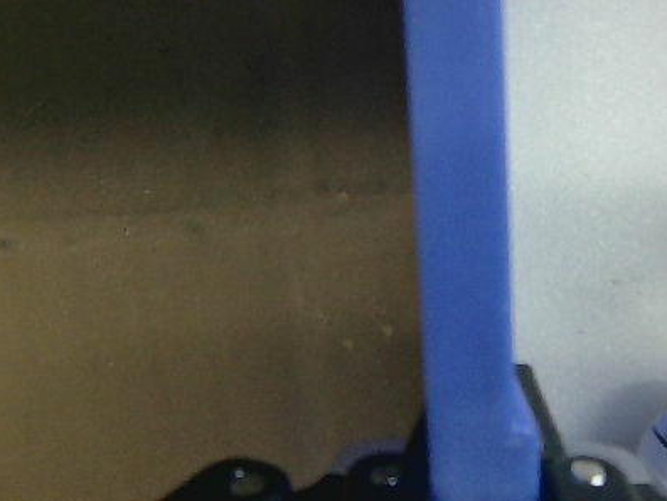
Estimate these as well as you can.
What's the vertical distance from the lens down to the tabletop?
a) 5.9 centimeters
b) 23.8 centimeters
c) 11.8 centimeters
b)
